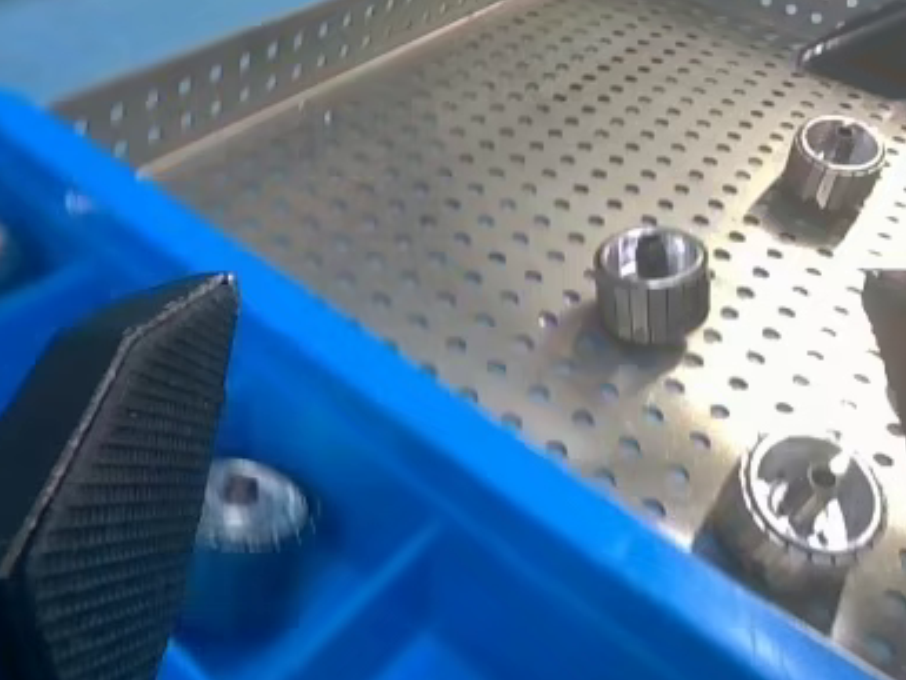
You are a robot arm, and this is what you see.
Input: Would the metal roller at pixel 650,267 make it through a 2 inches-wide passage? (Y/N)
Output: Y.
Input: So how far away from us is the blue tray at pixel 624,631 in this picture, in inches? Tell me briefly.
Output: The depth is 6.2 inches.
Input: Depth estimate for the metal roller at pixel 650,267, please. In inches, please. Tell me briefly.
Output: Roughly 11.6 inches.
